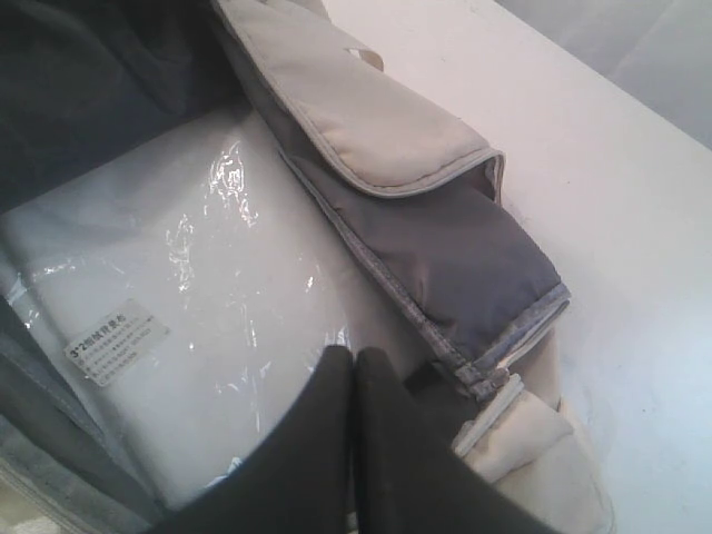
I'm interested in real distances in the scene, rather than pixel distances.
distance from the spot at <308, 427> to the spot at <458, 185>? Answer: Around 34.5 cm
Would you say the spot at <308, 427> or the spot at <458, 185> is farther from the camera? Answer: The spot at <458, 185>
depth from camera for the spot at <77, 210> Answer: Around 32.6 cm
hey which is further back, the spot at <669, 428> or the spot at <491, 369> Answer: The spot at <669, 428>
